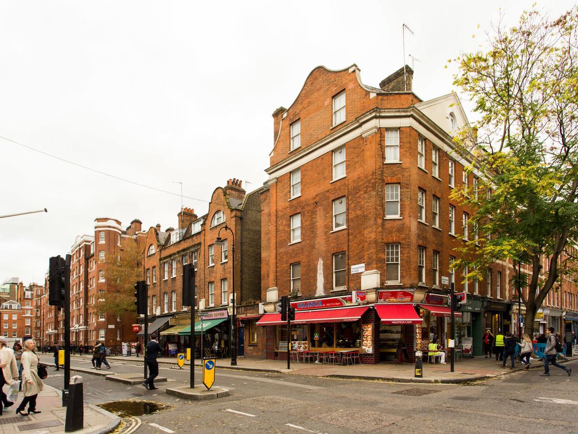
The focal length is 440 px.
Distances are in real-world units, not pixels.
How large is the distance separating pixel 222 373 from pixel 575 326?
48681mm

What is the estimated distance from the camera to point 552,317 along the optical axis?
44251 millimetres

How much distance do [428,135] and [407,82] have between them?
3.49 meters

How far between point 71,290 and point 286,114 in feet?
193

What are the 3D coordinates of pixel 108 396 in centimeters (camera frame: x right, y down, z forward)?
(-563, 560, 1396)

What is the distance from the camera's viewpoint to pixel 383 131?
75.6 ft

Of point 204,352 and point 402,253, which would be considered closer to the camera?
point 402,253

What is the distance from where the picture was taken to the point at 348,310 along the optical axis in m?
22.5

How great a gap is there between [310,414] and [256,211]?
2650cm

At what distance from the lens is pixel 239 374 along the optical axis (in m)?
20.4

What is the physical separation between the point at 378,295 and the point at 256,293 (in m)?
14.7

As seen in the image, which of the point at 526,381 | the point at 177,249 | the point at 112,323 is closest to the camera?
the point at 526,381

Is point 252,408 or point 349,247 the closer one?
point 252,408

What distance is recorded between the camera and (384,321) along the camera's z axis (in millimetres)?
20042

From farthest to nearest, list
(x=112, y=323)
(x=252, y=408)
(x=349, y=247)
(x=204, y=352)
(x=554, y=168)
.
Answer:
(x=112, y=323) → (x=204, y=352) → (x=349, y=247) → (x=554, y=168) → (x=252, y=408)

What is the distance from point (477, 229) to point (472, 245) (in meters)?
1.46

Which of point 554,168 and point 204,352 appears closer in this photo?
point 554,168

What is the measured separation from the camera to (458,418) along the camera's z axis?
343 inches

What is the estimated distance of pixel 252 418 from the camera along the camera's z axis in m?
9.42

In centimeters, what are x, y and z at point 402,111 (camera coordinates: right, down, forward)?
(589, -547, 2282)

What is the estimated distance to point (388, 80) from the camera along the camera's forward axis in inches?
1046

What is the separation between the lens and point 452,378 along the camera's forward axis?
1496cm

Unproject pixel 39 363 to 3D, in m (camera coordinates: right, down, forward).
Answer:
(-7.09, 4.15, 12.75)
